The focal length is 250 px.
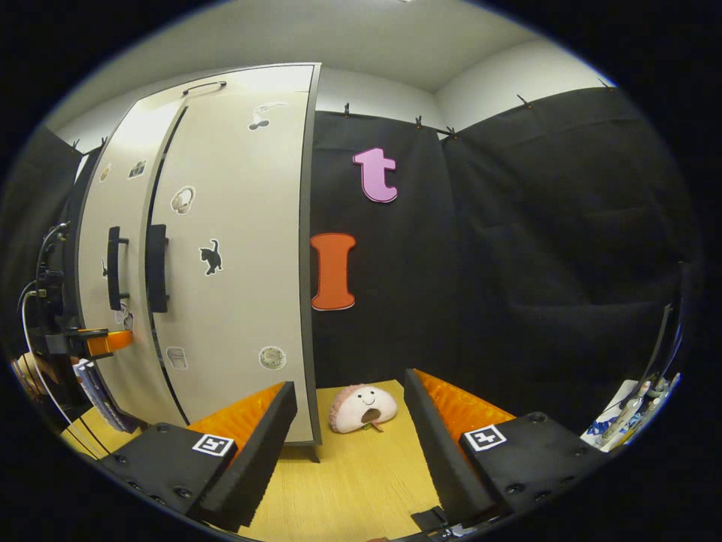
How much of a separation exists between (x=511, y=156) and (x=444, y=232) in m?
0.522

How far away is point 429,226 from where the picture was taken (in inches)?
41.43

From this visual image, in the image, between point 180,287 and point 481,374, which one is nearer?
point 180,287

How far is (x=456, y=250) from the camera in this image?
3.587 ft

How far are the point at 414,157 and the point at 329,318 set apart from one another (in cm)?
94.3

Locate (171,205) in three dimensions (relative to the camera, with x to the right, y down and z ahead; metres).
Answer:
(-0.336, -0.139, 0.318)

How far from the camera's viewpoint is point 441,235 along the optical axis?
1.068 metres

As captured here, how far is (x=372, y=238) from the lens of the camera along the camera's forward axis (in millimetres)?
984

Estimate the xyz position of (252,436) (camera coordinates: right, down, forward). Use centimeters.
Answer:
(-4.5, 8.2, 7.2)

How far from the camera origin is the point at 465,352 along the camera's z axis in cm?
101.8

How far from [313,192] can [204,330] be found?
2.483ft

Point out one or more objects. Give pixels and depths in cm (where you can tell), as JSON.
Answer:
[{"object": "pink plush toy", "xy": [362, 408], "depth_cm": 64.3}, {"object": "wooden table", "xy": [350, 474]}]

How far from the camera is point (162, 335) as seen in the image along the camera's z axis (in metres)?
0.316

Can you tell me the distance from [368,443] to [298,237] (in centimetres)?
71.4

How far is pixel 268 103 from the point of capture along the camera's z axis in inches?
14.00

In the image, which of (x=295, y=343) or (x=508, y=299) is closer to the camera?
(x=295, y=343)

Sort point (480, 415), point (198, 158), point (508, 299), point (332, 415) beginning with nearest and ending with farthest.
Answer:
point (480, 415) → point (198, 158) → point (332, 415) → point (508, 299)

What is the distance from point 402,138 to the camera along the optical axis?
1.043 meters
